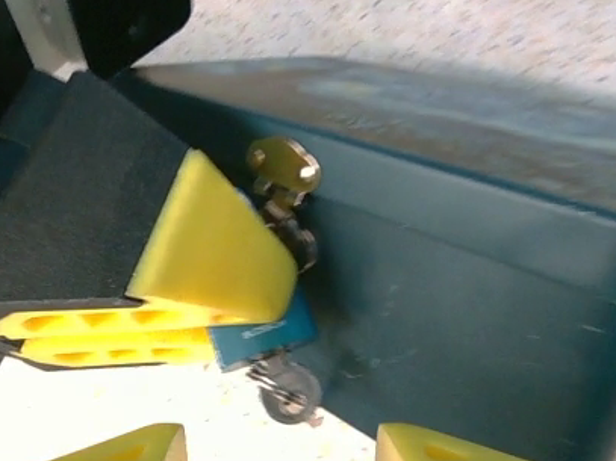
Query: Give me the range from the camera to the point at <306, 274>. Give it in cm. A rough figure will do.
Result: 15
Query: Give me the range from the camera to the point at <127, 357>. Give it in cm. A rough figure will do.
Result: 15
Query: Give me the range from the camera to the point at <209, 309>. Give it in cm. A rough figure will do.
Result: 12
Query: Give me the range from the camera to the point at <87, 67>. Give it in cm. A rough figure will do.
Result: 17
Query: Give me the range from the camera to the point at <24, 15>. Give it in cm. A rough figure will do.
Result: 16
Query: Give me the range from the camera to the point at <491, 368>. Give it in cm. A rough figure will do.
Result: 13
